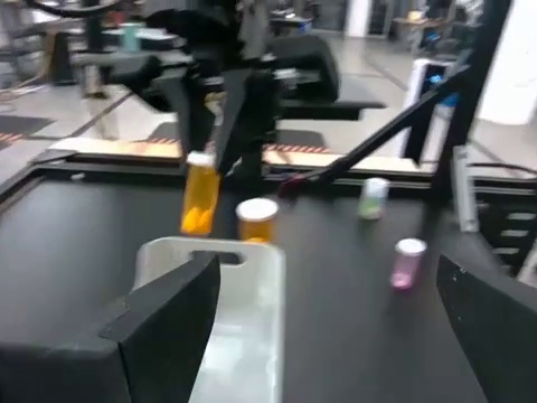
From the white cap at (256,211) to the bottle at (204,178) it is nineteen centimetres.
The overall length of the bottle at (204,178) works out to six centimetres.
